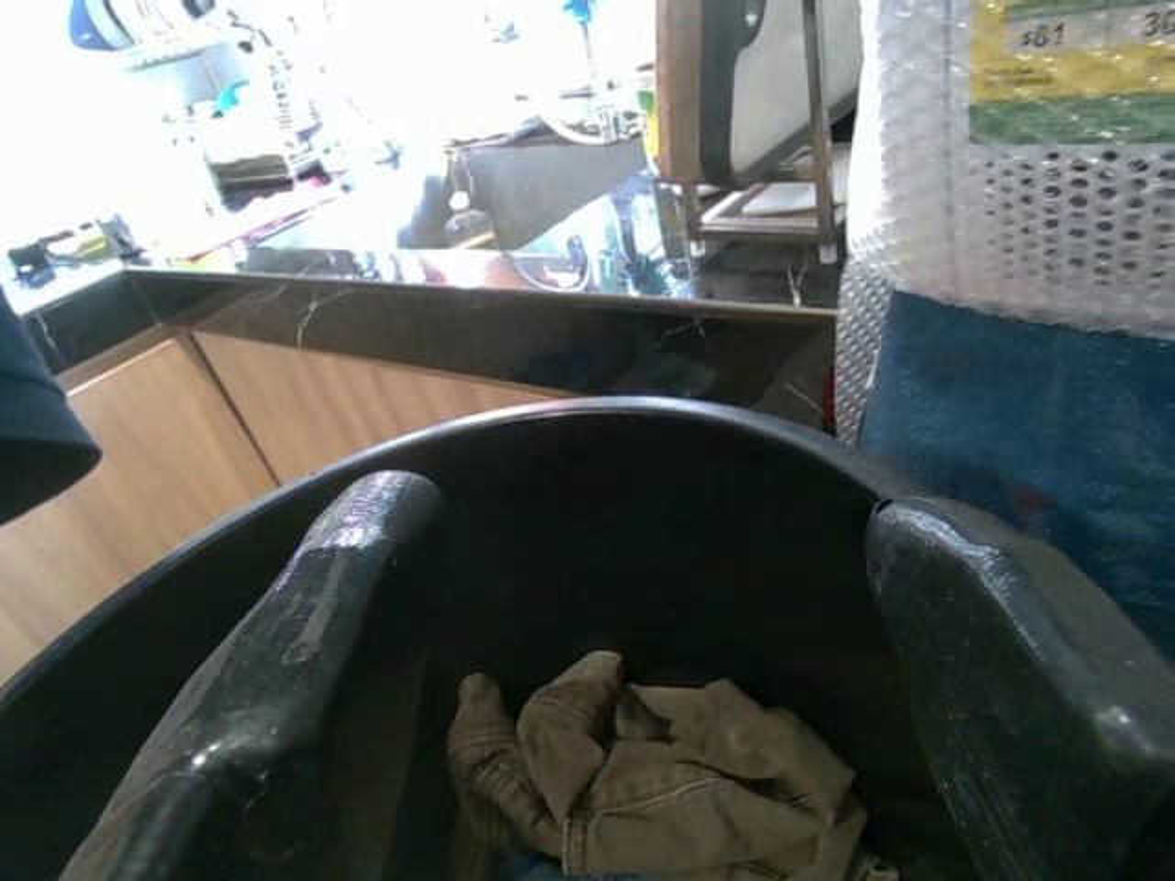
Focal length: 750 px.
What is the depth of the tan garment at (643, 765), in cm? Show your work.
Actual size ~ 16.2 cm
Edge pixels: (447, 754), (853, 777)
Size in the image = sqrt((853 - 447)**2 + (777 - 754)**2) = 407 px
Depth = focal length * actual size / size in the image = 750 * 16.2 / 407 = 29.9 cm
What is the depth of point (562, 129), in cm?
111.5
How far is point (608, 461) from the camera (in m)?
0.264
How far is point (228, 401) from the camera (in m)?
1.177
